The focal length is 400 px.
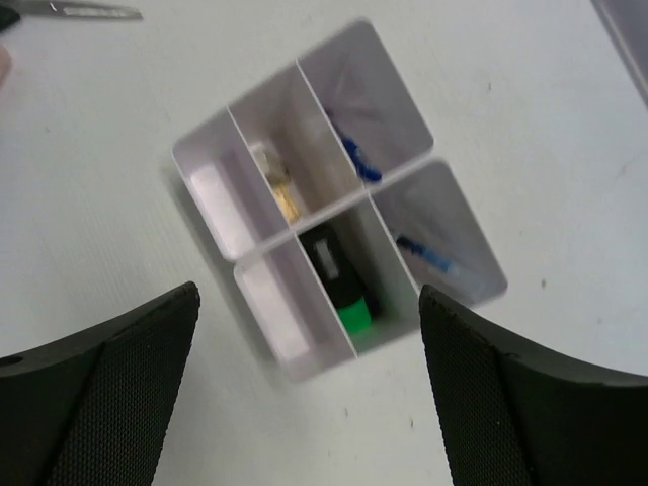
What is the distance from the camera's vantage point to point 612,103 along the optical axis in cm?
42.9

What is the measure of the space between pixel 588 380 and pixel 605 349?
1.390ft

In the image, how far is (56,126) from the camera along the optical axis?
33.0 centimetres

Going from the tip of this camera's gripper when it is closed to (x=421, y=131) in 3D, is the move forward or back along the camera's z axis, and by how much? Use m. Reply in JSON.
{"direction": "forward", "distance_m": 0.094}

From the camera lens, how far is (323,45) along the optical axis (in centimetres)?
24.9

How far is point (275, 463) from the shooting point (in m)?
0.33

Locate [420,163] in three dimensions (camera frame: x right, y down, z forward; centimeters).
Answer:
(5.9, -5.2, 24.2)

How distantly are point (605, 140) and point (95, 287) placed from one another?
1.720 ft

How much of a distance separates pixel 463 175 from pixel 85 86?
352 mm

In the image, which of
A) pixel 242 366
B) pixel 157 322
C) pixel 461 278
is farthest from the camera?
pixel 242 366

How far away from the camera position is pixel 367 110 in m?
0.33

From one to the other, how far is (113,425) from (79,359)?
2.2 centimetres

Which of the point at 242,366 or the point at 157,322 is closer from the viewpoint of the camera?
the point at 157,322

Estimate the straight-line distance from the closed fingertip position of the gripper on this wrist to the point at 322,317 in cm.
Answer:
18.0

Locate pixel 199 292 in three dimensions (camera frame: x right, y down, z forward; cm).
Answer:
(-10.6, 3.7, 33.7)

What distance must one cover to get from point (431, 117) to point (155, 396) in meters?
0.36

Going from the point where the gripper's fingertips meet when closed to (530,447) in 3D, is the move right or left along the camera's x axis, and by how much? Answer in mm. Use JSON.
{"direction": "right", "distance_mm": 43}

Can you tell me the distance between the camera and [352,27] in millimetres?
245

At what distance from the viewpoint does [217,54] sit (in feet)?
1.18

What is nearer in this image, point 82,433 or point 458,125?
point 82,433

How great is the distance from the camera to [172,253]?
0.34 meters

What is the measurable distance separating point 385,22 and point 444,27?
6.4cm

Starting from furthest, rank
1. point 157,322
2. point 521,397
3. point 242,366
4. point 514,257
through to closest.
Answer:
point 514,257 → point 242,366 → point 157,322 → point 521,397

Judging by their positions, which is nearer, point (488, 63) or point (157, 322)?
point (157, 322)

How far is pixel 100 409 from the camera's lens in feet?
0.28

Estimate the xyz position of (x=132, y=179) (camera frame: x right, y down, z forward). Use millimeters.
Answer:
(-164, -59, 336)

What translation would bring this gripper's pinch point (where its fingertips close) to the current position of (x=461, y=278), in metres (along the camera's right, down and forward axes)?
(0.098, 0.003, 0.116)
